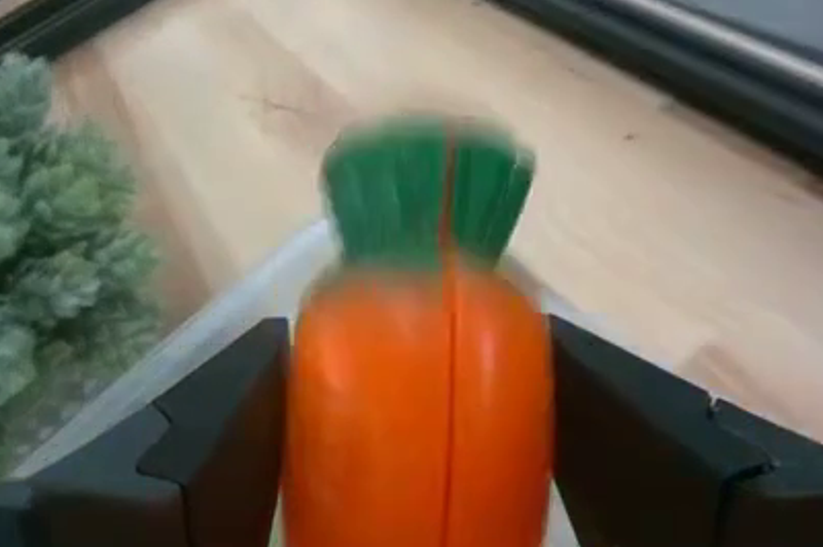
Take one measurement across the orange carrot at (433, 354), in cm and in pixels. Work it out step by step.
True size ≈ 3.4 cm
Opposite edges: (291, 354), (550, 354)
Size in pixels = 550 - 291 = 259 px
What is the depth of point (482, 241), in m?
0.096
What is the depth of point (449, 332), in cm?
8.2
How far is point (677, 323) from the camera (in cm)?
21.1
